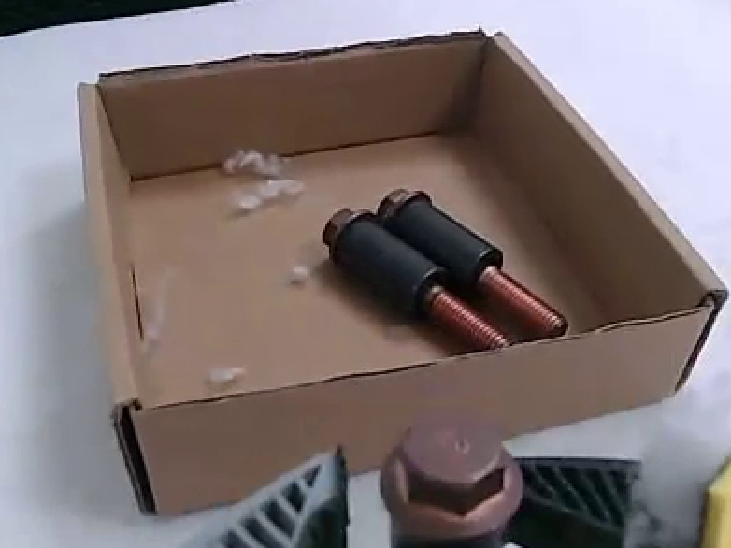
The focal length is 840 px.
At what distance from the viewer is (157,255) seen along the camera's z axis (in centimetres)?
31.6

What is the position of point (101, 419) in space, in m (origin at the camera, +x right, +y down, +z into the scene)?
(-0.080, 0.044, 0.258)

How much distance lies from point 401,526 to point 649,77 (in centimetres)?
33.6

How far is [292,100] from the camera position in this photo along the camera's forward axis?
1.127 feet

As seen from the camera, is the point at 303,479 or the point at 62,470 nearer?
the point at 303,479

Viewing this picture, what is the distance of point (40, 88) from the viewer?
39.7 centimetres

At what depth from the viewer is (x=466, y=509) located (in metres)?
0.113

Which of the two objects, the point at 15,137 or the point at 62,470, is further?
the point at 15,137

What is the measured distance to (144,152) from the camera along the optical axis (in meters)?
0.340

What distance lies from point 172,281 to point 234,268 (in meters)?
0.022

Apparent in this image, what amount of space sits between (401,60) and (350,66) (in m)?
0.021

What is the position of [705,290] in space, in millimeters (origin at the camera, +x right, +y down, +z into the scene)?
(99, 5, 242)

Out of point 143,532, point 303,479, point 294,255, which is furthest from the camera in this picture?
point 294,255

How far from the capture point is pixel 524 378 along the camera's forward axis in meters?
0.237

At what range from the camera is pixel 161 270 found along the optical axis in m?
0.309

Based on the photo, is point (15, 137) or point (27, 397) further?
point (15, 137)

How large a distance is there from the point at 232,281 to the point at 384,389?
0.098 meters

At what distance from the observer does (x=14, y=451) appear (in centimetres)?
25.0

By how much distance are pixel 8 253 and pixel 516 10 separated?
28.1 centimetres

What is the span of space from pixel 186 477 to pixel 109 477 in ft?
0.098

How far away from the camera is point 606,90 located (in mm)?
391

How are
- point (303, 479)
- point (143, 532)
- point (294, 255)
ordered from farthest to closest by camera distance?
point (294, 255) → point (143, 532) → point (303, 479)

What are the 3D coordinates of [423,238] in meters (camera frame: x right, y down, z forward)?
(0.020, -0.012, 0.297)
